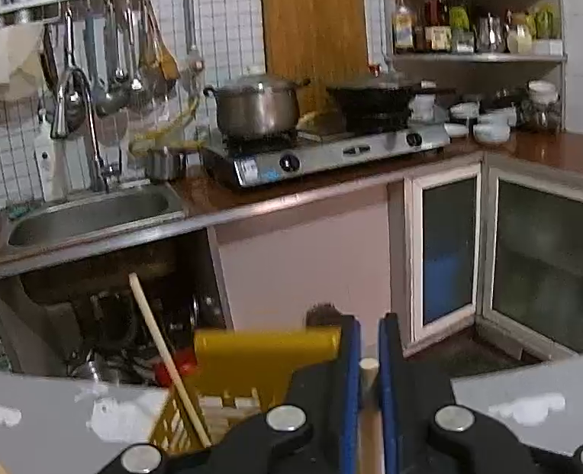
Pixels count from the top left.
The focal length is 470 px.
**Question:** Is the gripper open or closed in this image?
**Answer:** The gripper's fingers appear almost closed, with only a narrow gap between them.

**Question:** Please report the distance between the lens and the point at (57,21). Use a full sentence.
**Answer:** Along the camera's viewing axis, the point at (57,21) is 1.24 m out.

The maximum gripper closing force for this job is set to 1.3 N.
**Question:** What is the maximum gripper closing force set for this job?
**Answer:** 1.3 N.

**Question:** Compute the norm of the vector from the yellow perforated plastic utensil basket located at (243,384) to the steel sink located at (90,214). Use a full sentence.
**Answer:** The straight-line distance between the yellow perforated plastic utensil basket located at (243,384) and the steel sink located at (90,214) is 1.05 m.

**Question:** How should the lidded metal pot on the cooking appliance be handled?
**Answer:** It should be held firmly by its side handles and kept level so that the lid does not slide off, with care taken in case it is hot.

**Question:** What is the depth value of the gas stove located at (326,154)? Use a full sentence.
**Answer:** The depth of the gas stove located at (326,154) is 1.27 m.

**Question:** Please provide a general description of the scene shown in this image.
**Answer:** The image shows a kitchen with a brown countertop that holds a metal sink and a stove with cookware on it. Utensils hang against a tiled wall, and jars and bottles stand on a shelf at the upper right. In the foreground, a yellow slotted container holding a thin stick stands near the dark gripper.

